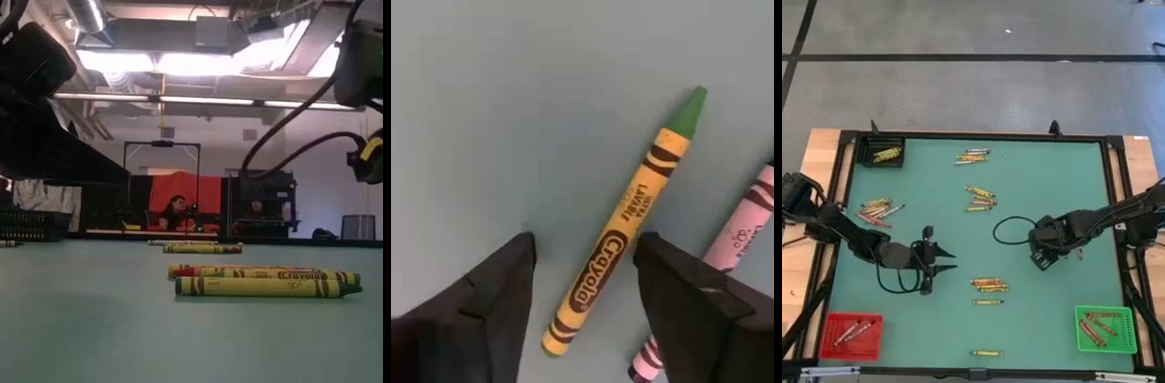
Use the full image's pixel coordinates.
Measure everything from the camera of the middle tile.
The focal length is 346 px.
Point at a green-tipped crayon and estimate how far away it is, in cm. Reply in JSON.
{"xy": [624, 226], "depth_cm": 9.7}
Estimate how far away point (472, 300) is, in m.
0.06
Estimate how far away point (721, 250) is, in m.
0.10
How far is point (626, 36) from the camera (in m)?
0.08
